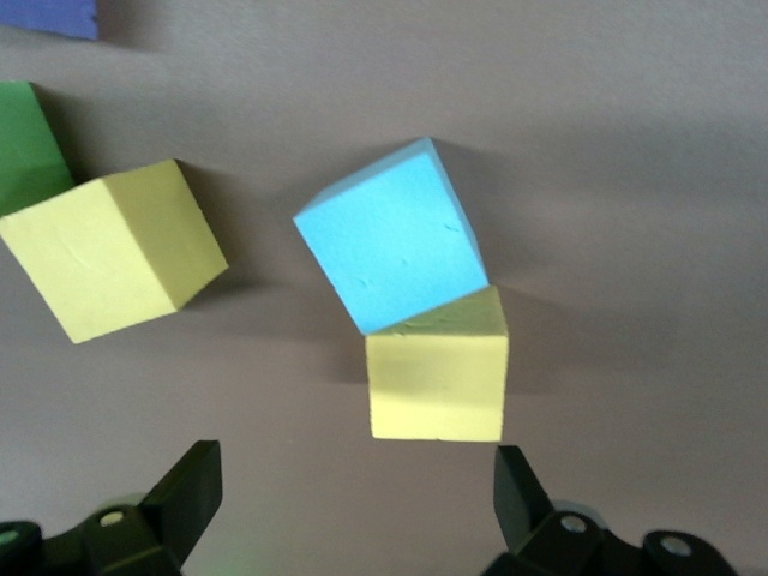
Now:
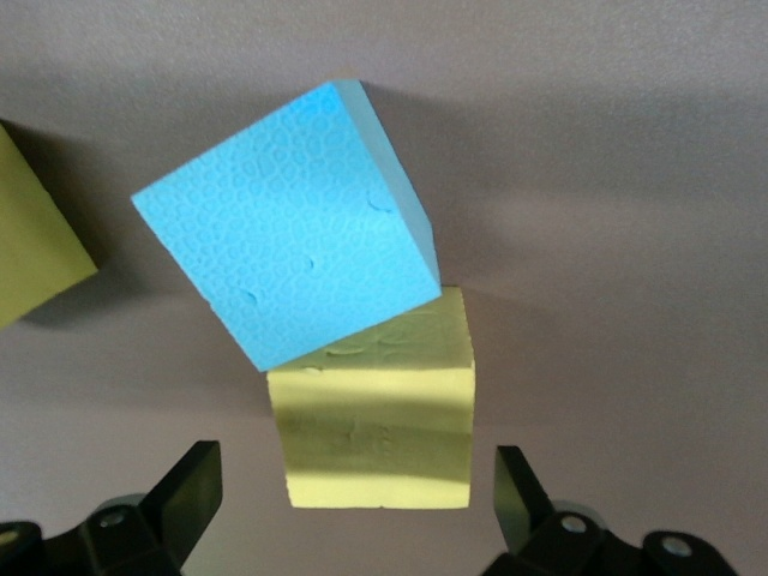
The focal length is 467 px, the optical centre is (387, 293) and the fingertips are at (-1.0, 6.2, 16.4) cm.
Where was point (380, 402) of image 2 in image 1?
[441, 359]
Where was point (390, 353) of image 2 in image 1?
[449, 326]
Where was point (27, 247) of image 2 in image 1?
[193, 249]
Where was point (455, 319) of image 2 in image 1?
[493, 306]
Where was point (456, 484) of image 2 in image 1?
[492, 422]
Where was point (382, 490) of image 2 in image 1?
[438, 425]
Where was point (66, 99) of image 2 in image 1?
[223, 146]
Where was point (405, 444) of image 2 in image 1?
[456, 391]
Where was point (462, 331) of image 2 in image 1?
[498, 314]
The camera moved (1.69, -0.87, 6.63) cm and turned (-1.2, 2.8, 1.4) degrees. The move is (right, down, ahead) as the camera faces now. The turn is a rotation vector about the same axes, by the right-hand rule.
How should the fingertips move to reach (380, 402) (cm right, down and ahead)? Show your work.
Same point in image 1: (441, 359)
Lens distortion: small
With the camera's turn undone = (441, 359) rotated by (1.2, -2.8, -1.4) degrees = (419, 348)
Parallax in y = 348 - 402 = -54 px
Pixels from centre = 348 - 293 = 55 px
Depth = (focal length · move down - pixels from centre · move ahead) / parallax = (467 · (-0.87) - 55 · 6.63) / (-54) = (-406.29 - 364.65) / (-54) = -770.94 / (-54) = 14.3 cm
Right of the camera = (x - centre x) · depth / focal length = (380 - 387) · 14.3 / 467 = -0.2 cm
Down from the camera = (y - centre y) · depth / focal length = (402 - 293) · 14.3 / 467 = 3.3 cm
From the fingertips = (right, down, depth) - fingertips = (-0.2, 3.3, 14.3) - (-1.0, 6.2, 16.4) = (0.8, -2.9, -2.1) cm
Would closing now pinch that exact spot? no
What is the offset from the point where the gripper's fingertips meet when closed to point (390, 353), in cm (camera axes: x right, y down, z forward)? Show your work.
Same point in image 1: (449, 326)
Lens distortion: small
With the camera's turn undone = (449, 326) rotated by (1.2, -2.8, -1.4) degrees = (427, 315)
Parallax in y = 315 - 353 = -38 px
Pixels from centre = 315 - 293 = 22 px
Depth = (focal length · move down - pixels from centre · move ahead) / parallax = (467 · (-0.87) - 22 · 6.63) / (-38) = (-406.29 - 145.86) / (-38) = -552.15 / (-38) = 14.5 cm
Right of the camera = (x - centre x) · depth / focal length = (390 - 387) · 14.5 / 467 = 0.1 cm
Down from the camera = (y - centre y) · depth / focal length = (353 - 293) · 14.5 / 467 = 1.9 cm
From the fingertips = (right, down, depth) - fingertips = (0.1, 1.9, 14.5) - (-1.0, 6.2, 16.4) = (1.1, -4.3, -1.9) cm
Would closing now pinch that exact spot? no
